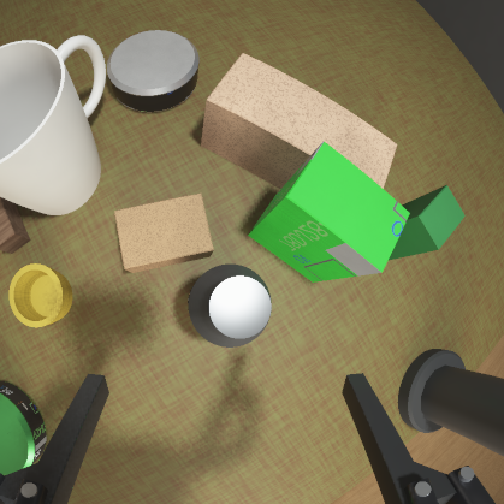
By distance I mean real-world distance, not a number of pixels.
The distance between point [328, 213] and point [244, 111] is 10 centimeters.
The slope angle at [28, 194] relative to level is 87 deg.
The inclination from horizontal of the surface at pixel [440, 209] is 0 deg.
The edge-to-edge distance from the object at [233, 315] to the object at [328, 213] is 4 centimeters.
